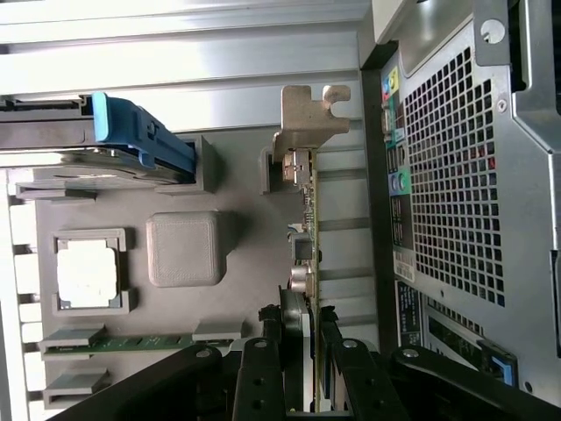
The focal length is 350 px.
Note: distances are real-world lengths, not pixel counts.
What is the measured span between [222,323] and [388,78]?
222 millimetres

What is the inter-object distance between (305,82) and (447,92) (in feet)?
0.430

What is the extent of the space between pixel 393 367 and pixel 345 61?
0.802 feet

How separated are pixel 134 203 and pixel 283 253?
0.124m

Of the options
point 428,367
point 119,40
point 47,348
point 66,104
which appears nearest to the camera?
point 428,367

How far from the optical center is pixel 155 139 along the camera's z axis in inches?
5.99

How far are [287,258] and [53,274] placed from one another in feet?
0.602

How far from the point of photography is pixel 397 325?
0.869 feet

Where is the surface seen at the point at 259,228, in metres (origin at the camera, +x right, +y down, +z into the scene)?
(-0.016, 0.011, 0.275)

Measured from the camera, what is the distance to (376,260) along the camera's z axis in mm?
264

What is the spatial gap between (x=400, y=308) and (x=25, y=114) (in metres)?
0.256

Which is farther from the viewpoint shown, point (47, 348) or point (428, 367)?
point (47, 348)

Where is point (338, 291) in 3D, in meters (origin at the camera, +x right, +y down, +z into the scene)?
(0.048, 0.062, 0.280)

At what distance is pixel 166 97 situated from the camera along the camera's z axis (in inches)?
10.87

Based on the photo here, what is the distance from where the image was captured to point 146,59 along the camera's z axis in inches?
10.84

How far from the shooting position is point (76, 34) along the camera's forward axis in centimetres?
27.4

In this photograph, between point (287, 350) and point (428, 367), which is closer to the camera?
point (428, 367)

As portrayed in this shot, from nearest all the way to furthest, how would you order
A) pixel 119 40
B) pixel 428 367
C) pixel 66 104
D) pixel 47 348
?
pixel 428 367 → pixel 66 104 → pixel 47 348 → pixel 119 40

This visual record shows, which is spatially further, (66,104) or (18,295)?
(18,295)

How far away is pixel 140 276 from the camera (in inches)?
10.67

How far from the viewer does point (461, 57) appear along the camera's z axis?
0.157 m

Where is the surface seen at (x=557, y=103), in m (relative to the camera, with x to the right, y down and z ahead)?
(0.112, -0.045, 0.138)

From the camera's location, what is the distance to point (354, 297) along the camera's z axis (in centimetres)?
28.0
